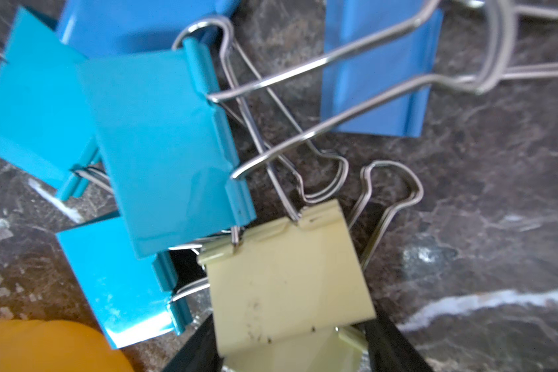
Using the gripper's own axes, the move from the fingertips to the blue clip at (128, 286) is 6.6 centimeters to the left, 2.0 centimeters up and 0.1 centimeters forward.
